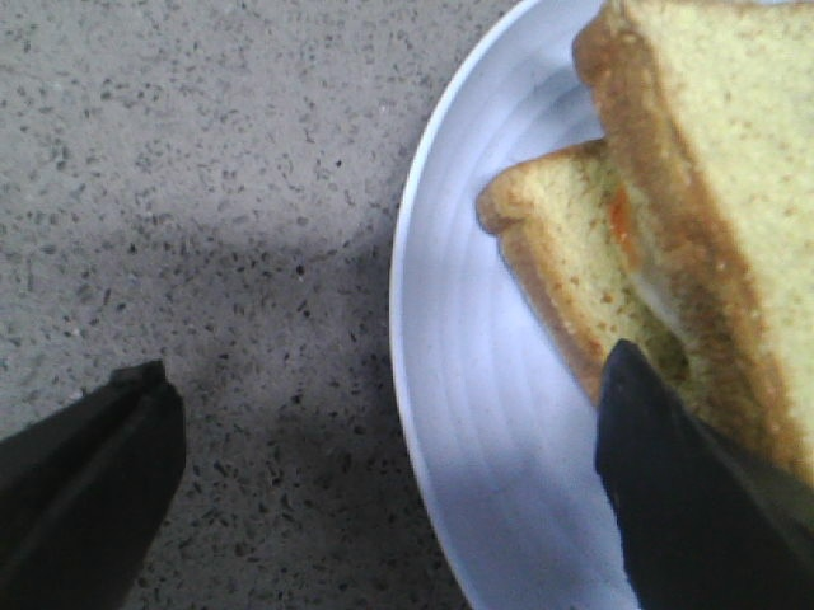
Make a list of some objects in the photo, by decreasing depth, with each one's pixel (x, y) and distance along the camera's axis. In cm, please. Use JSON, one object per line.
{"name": "white plate", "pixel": [500, 435], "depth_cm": 15.9}
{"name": "toasted sandwich", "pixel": [688, 237], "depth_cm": 12.1}

